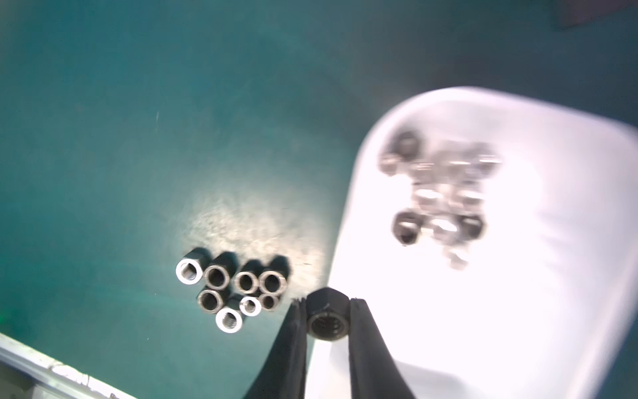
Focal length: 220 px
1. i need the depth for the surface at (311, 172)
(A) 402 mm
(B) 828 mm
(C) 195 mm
C
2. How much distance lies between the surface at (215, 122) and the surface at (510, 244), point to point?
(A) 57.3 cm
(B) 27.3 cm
B
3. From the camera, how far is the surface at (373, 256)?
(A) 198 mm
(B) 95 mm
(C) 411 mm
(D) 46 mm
A
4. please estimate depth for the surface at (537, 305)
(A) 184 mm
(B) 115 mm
A
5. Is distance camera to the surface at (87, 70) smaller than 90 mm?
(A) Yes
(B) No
B
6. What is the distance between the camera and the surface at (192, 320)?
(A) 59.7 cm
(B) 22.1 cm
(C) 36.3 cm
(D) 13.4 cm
B
